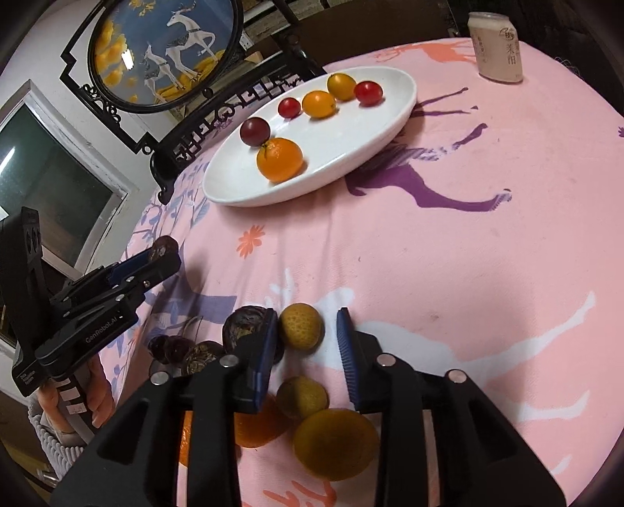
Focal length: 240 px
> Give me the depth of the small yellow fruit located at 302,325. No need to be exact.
5 inches
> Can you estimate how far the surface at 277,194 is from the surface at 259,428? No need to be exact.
6 inches
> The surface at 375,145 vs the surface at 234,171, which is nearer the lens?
The surface at 375,145
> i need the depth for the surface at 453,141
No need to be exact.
6 inches
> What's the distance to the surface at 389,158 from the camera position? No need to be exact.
7 inches
